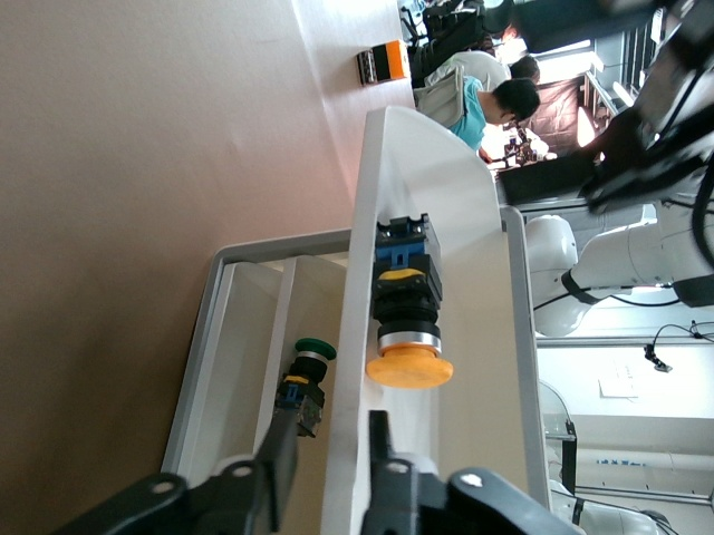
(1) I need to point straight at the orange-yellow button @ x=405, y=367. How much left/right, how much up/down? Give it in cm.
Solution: 2.9 centimeters right, 2.1 centimeters up.
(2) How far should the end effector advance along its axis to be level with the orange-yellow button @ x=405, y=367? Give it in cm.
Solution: Around 1.9 centimeters.
